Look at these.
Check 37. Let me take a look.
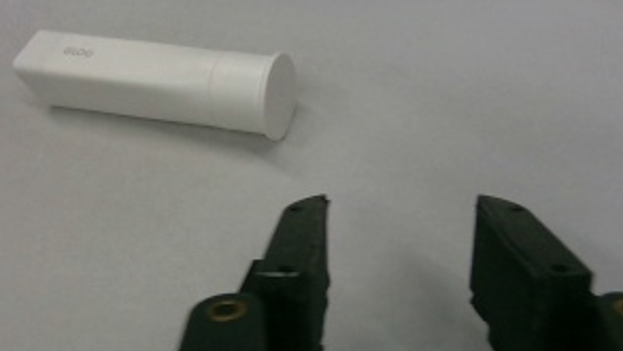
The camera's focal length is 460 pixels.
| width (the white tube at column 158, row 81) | 2.4 cm |
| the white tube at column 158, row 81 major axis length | 9.3 cm |
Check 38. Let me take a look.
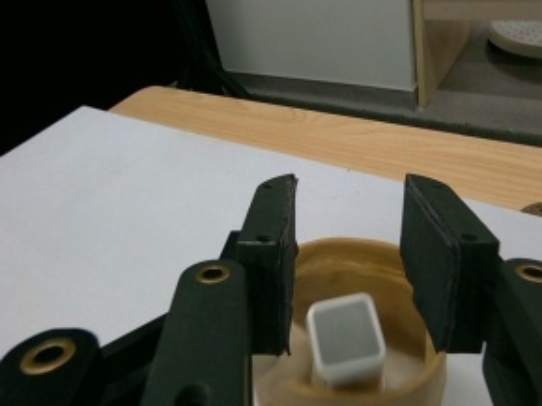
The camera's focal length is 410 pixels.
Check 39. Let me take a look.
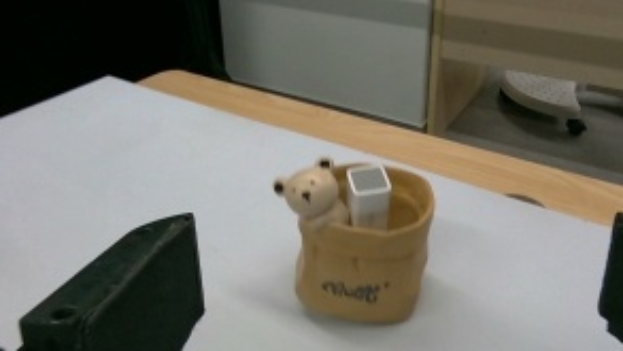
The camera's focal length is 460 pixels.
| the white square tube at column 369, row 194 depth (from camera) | 23.7 cm |
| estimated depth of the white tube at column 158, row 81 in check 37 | 14.2 cm |
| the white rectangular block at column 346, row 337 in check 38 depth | 9.7 cm |
